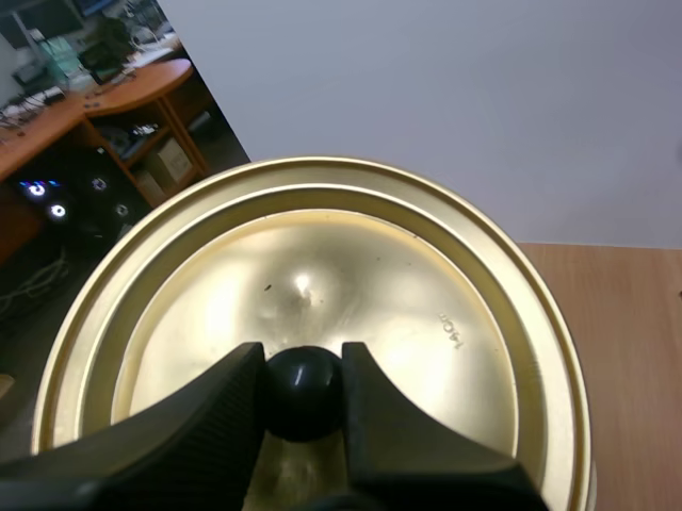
d(the surface at column 516, row 96, the surface at column 11, row 335) (centimetres) = 252.8
the surface at column 27, row 21 z distance from camera (centimetres) = 215.1
the surface at column 627, row 458/the surface at column 129, row 191 closer to camera = surface at column 627, row 458
the surface at column 250, row 421 depth estimate (centimetres) = 10.5
sensor-to-surface at column 11, row 335 distance (centimetres) = 204.4
closer to viewer the surface at column 516, row 96 vs the surface at column 109, row 400 = surface at column 109, row 400
